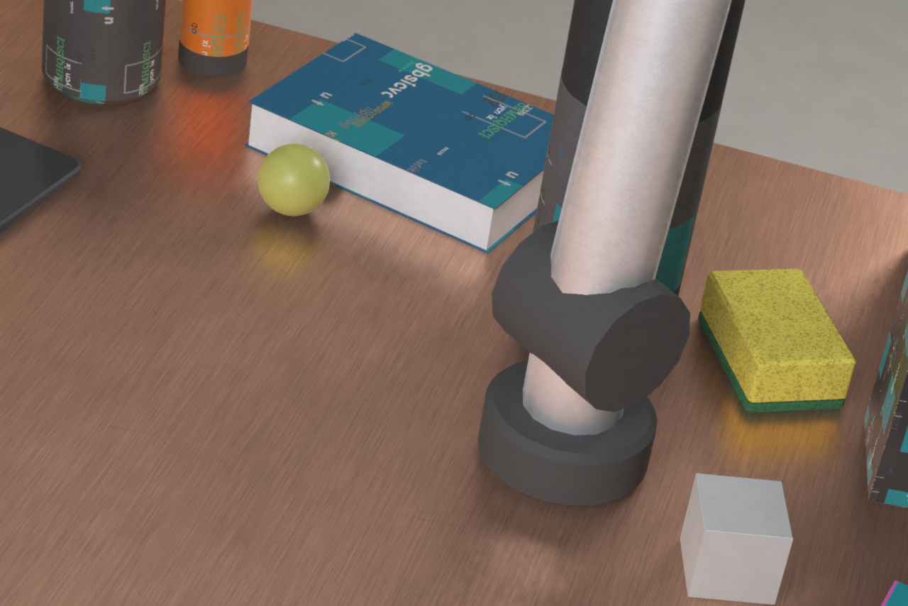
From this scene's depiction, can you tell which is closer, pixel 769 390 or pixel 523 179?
pixel 769 390

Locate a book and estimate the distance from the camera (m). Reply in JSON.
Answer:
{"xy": [412, 138], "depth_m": 1.407}

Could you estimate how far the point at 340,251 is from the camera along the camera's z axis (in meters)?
1.355

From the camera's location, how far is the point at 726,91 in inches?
112.45

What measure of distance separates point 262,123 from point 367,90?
0.072 m

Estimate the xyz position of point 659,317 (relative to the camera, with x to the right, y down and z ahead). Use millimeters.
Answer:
(102, 7, 1144)

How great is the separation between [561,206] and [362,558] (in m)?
0.239

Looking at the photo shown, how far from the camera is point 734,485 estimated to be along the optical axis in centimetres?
115.2

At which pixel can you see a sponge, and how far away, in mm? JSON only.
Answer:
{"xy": [776, 340], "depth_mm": 1276}

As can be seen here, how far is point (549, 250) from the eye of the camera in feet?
3.805

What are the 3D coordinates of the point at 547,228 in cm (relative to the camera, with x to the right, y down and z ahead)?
(4.7, -3.8, 117.0)

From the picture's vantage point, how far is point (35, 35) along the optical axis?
151.6 centimetres

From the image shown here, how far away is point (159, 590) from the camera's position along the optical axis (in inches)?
43.29

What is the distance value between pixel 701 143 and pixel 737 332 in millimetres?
117

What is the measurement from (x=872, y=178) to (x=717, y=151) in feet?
4.145

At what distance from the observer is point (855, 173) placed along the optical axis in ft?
8.963

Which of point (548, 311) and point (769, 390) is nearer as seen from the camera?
point (548, 311)

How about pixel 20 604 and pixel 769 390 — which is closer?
pixel 20 604

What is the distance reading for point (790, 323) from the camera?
1293 millimetres
